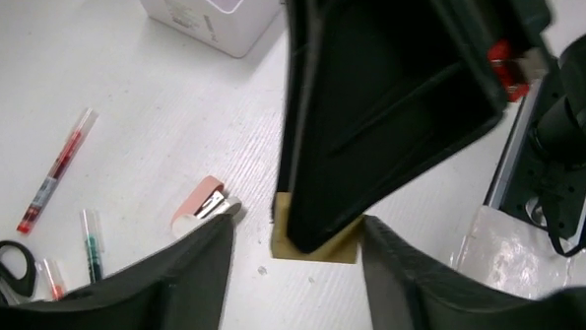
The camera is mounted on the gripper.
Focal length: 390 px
1. Which way do you tap the red pen at (77, 136), right or left in this view, to close the gap between it and the pink-and-white mini stapler?
a) left
b) right
b)
2. Picture a shutter sliding down over the image from the top. Which gets covered first: the red pen at (77, 136) or the pink-and-white mini stapler?
a) the red pen
b) the pink-and-white mini stapler
a)
3. If you kept only the pixel columns with index below width / 2, would the red pen at (77, 136) still be visible?
a) no
b) yes
b)
4. In this photo, which edge of the pink-and-white mini stapler faces toward the green pen at (93, 238): right or left?
a) right
b) left
b)
5. Turn the image a quarter turn counterclockwise. Which of the red pen at (77, 136) or the pink-and-white mini stapler would then be further left?
a) the red pen
b) the pink-and-white mini stapler
a)
6. Pushing the green pen at (93, 238) from its right side in the image, would it travel toward the middle or the edge of the photo?
a) the middle
b) the edge
b)
